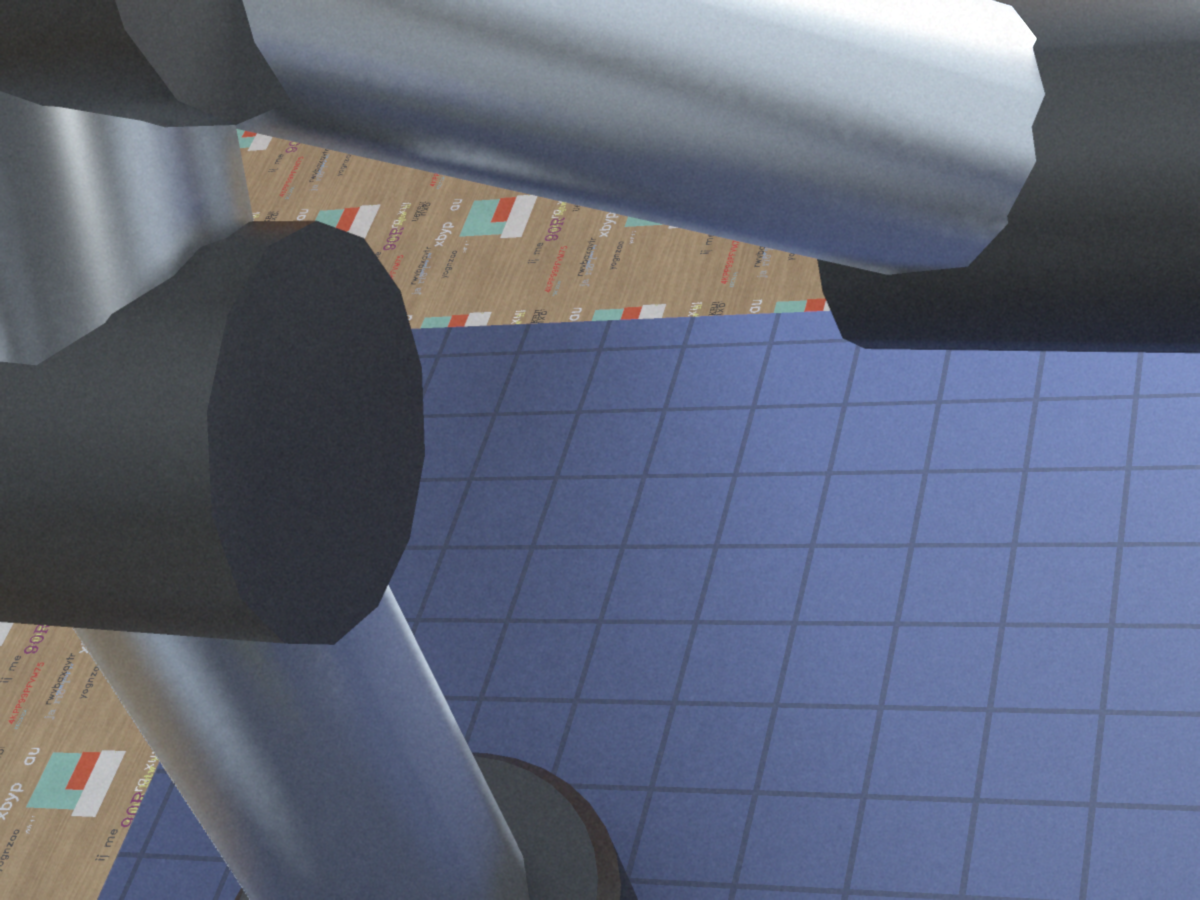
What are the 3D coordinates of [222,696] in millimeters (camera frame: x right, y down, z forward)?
(-66, 43, 391)

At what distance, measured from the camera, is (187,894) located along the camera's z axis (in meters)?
0.549

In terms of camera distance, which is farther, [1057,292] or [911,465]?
[911,465]

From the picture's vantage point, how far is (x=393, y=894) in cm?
43.7

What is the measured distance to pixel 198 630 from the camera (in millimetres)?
363

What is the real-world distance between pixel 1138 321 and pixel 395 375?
5.34 inches

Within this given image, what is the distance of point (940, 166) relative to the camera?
391mm

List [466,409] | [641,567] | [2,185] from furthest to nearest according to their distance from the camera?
1. [466,409]
2. [641,567]
3. [2,185]

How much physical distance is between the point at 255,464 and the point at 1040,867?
224mm

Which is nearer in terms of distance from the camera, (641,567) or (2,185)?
(2,185)

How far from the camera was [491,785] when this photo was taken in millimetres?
502

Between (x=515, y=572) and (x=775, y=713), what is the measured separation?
0.306 feet

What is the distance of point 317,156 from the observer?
2.332 m

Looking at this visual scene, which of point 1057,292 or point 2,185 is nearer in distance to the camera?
point 2,185

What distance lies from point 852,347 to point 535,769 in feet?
0.593

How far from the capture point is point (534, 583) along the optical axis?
594 mm

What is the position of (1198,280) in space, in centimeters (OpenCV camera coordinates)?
(10.6, -3.0, 39.3)

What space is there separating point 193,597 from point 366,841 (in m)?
0.093

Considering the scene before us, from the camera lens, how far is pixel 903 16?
389 millimetres

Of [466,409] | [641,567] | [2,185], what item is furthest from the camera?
[466,409]

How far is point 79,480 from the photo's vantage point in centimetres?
34.7

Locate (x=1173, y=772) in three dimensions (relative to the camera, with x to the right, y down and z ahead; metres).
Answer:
(0.128, 0.072, 0.497)

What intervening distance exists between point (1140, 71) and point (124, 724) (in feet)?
5.000
